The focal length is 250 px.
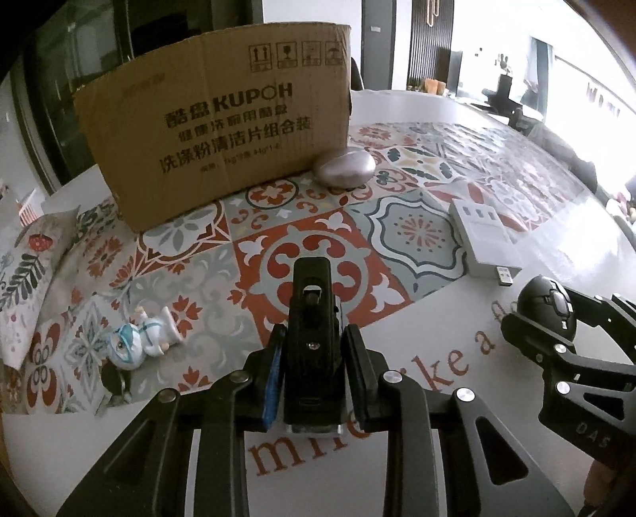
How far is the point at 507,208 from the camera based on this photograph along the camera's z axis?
207mm

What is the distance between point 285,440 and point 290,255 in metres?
0.12

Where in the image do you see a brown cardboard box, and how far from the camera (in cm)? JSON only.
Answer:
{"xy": [215, 131], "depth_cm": 15.9}

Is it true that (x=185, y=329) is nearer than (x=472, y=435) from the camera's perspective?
No

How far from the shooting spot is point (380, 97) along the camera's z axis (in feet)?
1.60

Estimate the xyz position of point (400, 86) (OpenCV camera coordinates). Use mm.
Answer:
(978, -2127, 2105)

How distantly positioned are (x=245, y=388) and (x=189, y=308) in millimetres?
94

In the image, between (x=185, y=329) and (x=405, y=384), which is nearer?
(x=405, y=384)

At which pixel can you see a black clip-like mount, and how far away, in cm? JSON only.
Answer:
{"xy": [313, 314], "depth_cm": 9.2}

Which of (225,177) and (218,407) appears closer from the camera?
(218,407)

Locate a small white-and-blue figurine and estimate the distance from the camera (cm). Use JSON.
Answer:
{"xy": [139, 344], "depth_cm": 10.8}

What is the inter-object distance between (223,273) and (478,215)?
20.7 cm

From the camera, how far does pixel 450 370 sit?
0.12m

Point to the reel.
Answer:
[547,308]

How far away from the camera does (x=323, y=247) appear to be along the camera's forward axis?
6.74 inches

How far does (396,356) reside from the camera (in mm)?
123

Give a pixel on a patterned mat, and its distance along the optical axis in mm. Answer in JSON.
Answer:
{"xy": [417, 231], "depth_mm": 181}

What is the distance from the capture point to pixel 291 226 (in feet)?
0.61

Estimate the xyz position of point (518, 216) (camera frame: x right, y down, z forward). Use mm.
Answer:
(231, -62, 201)

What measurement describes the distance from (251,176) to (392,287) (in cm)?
15.6

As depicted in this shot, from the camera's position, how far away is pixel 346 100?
18.6cm

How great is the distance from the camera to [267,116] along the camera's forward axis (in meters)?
0.17
